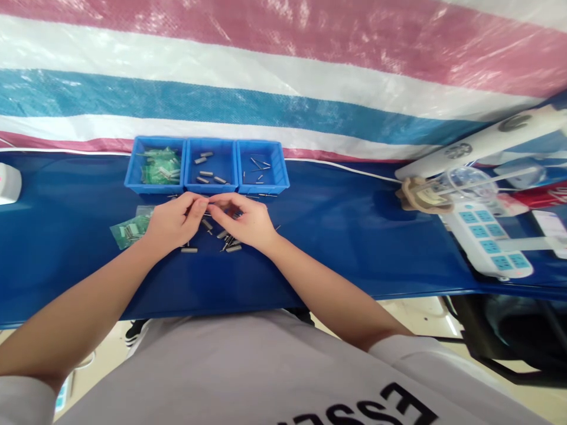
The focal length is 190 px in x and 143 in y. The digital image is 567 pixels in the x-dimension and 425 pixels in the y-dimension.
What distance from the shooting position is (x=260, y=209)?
0.274 m

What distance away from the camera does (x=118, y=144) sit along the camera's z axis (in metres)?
0.303

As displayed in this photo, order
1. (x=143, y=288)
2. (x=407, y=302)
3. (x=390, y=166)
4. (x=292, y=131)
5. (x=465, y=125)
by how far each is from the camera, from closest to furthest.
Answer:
(x=143, y=288) → (x=292, y=131) → (x=465, y=125) → (x=390, y=166) → (x=407, y=302)

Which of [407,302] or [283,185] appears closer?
[283,185]

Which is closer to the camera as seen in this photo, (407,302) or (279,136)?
(279,136)

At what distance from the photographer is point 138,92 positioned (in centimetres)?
22.8

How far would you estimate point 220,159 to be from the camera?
0.385 m

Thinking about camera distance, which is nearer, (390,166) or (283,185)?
(283,185)

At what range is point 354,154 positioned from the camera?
491 mm

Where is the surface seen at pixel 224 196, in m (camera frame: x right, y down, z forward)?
(-0.088, -0.031, 0.264)

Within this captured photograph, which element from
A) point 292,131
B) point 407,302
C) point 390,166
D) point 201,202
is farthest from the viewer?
point 407,302

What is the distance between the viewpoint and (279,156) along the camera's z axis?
0.401 metres

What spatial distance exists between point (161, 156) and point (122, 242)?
0.209 metres

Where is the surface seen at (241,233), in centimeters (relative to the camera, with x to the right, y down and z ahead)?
(-6.3, 4.1, 26.9)

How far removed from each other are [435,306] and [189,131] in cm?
174.1

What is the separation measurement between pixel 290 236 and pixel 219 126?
0.512m

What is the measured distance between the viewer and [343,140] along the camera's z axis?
44.8cm

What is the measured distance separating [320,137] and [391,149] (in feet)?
0.548

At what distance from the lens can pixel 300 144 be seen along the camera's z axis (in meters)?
0.443

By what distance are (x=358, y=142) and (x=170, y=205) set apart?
1.386 feet

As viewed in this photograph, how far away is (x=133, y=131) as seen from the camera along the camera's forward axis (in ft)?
0.950

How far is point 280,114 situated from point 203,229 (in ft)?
1.018

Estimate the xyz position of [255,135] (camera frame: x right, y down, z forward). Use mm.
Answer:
(-61, -213, 383)
